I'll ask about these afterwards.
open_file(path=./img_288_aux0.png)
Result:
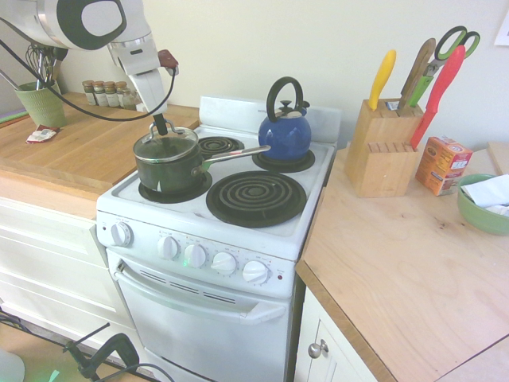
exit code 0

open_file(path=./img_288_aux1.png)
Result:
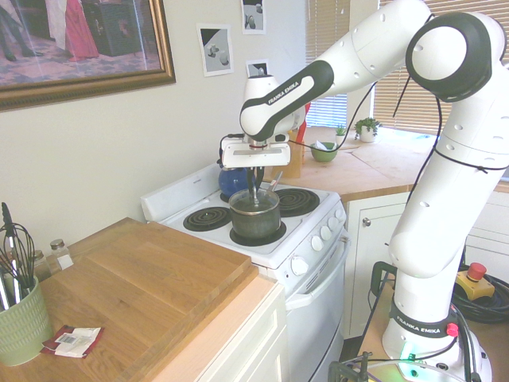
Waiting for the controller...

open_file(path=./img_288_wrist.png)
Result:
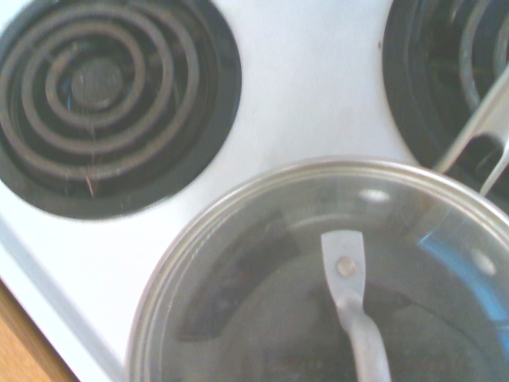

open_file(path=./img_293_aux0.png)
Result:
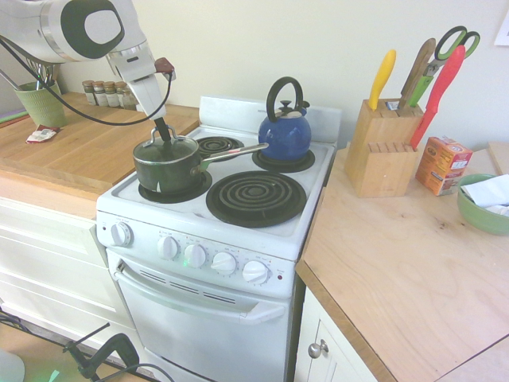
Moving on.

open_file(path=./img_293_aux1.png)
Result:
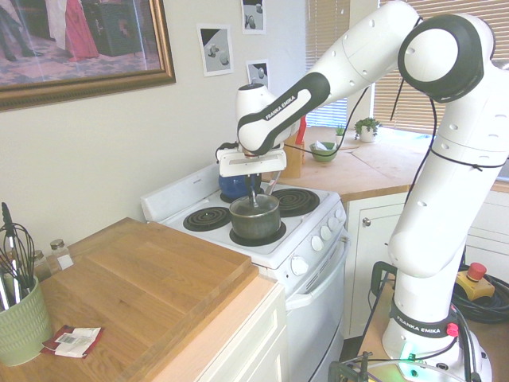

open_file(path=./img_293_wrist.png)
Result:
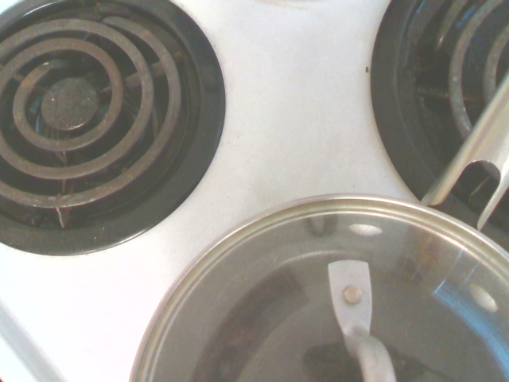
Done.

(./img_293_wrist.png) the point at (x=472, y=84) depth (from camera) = 0.286 m
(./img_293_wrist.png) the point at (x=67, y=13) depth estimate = 0.316 m
